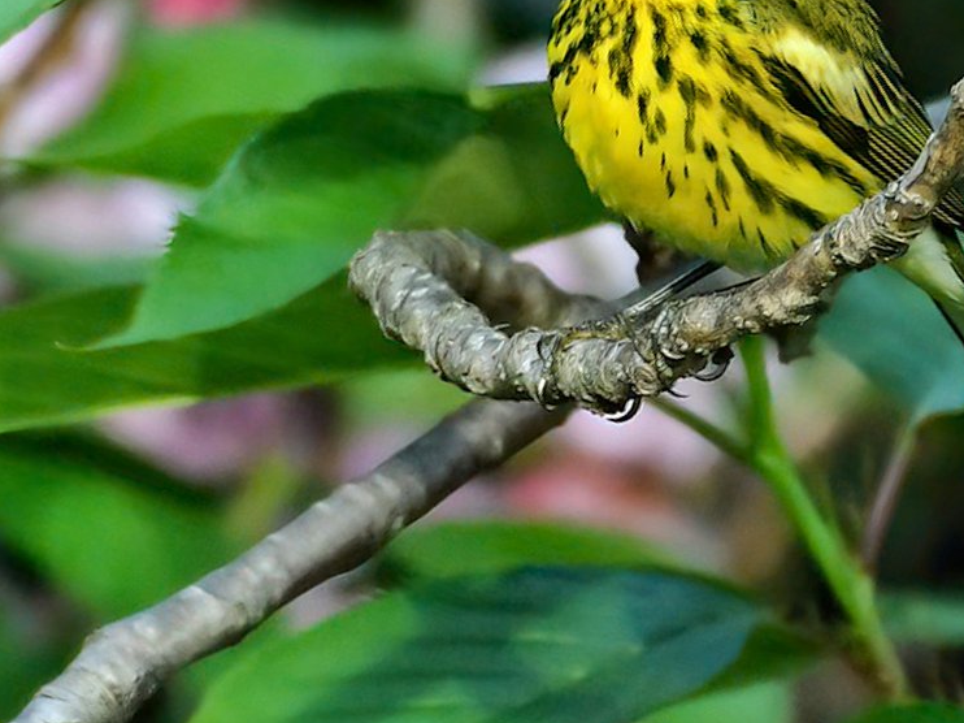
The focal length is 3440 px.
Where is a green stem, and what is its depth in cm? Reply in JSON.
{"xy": [820, 533], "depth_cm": 56.5}
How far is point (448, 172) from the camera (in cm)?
55.9
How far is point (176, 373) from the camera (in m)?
0.543
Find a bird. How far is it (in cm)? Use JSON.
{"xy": [743, 83], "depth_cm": 62.7}
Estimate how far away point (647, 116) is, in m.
0.611
